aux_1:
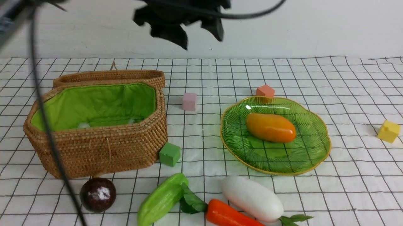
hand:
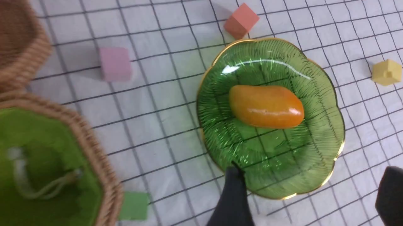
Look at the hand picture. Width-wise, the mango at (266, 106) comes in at 0.060 m.
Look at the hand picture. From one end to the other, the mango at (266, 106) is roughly 0.106 m.
